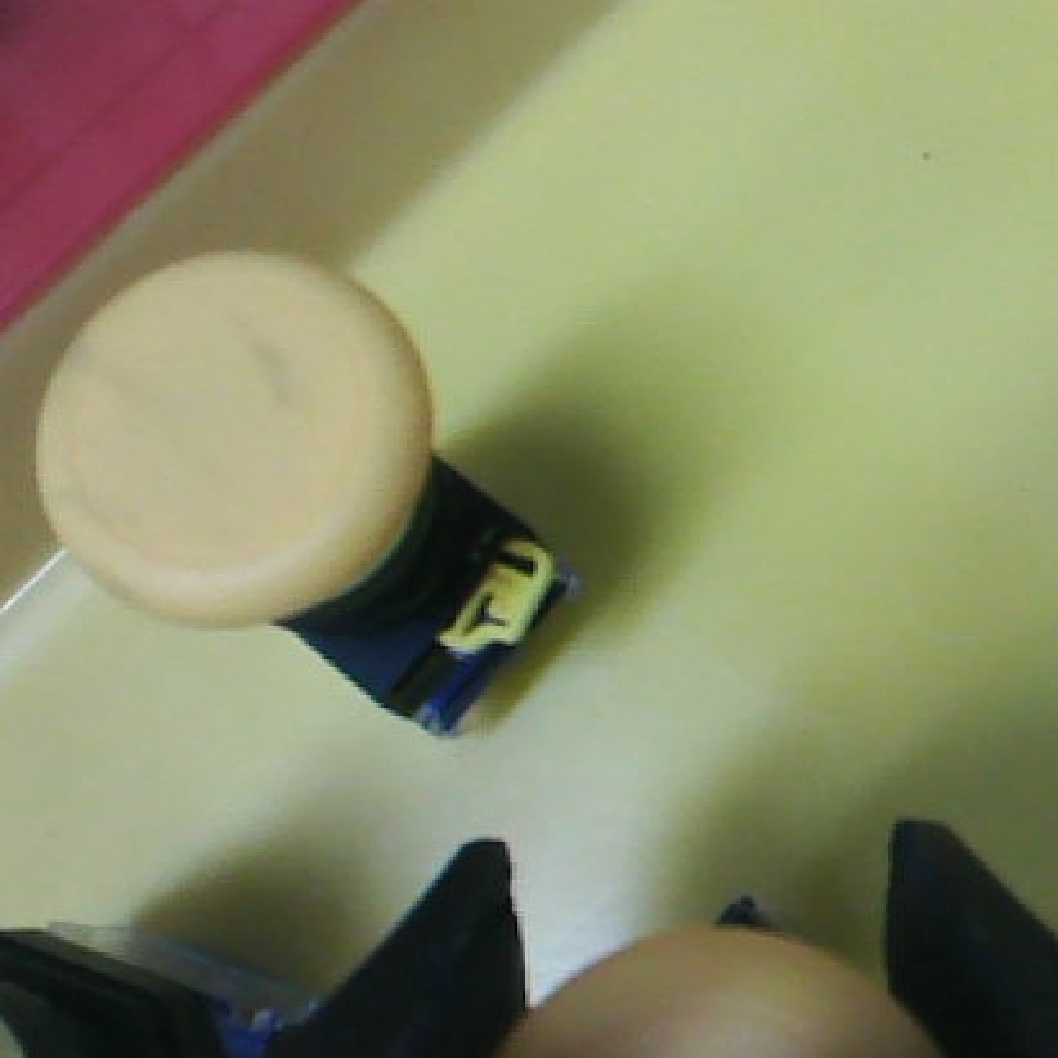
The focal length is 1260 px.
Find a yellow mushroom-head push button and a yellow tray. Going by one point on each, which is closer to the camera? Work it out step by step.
Yellow mushroom-head push button: pixel (240, 472), depth ≈ 12.0 cm
Yellow tray: pixel (1000, 389), depth ≈ 19.3 cm
Depths: 12.0 < 19.3
Closer to the camera: yellow mushroom-head push button
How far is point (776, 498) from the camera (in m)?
0.193
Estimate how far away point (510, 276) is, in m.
0.206
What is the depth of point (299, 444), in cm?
12.1
